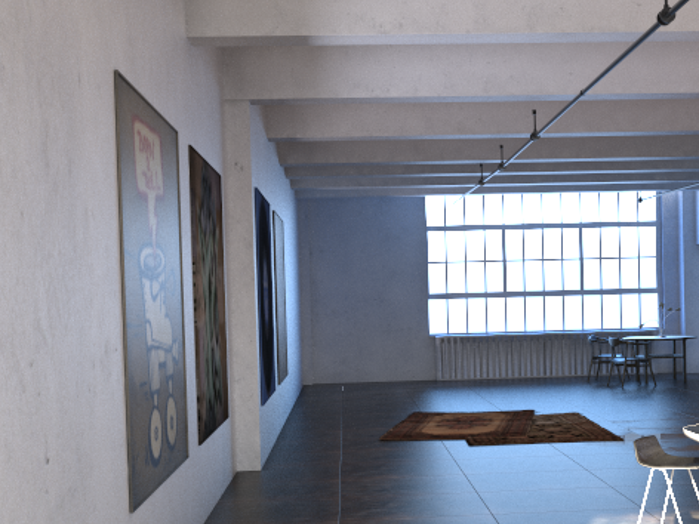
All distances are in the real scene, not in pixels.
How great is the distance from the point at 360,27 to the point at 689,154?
981cm

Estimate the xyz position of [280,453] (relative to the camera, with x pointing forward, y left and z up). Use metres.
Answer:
(13.69, 0.72, -2.00)

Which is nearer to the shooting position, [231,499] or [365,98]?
[231,499]

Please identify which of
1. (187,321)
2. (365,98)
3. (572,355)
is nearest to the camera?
(187,321)

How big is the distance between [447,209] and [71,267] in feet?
67.6

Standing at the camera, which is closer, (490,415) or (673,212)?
(490,415)

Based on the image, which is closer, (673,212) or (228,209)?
(228,209)

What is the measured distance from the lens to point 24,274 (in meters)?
4.46

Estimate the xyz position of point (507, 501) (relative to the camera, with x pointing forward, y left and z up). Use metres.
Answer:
(9.93, -1.21, -1.84)

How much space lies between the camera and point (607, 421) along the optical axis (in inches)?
629

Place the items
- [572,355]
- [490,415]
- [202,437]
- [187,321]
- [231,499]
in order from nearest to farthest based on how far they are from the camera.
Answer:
[187,321] < [202,437] < [231,499] < [490,415] < [572,355]

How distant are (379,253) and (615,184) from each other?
15.5 feet

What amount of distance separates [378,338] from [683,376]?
6012 mm

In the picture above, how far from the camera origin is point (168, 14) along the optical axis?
8504mm

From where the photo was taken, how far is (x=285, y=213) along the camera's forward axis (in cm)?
1942

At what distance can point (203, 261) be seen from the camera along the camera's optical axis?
1003cm

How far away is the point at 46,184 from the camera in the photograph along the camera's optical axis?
4.85 m

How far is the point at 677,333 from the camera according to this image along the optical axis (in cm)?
2542

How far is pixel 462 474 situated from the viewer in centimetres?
1155

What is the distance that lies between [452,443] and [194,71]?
580 cm

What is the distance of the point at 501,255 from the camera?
2558cm

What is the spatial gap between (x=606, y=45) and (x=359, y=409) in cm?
816

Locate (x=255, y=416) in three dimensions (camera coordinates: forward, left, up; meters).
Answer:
(12.38, 0.88, -1.46)
